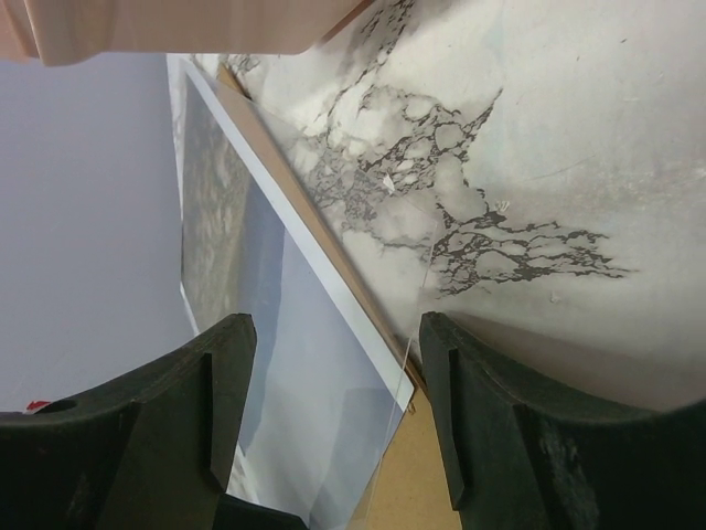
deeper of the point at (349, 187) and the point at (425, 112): point at (349, 187)
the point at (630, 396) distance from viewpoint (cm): 9.8
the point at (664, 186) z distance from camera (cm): 8.7
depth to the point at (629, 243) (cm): 9.4
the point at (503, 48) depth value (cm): 11.6
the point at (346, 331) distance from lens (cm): 20.4
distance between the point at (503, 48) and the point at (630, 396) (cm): 9.3
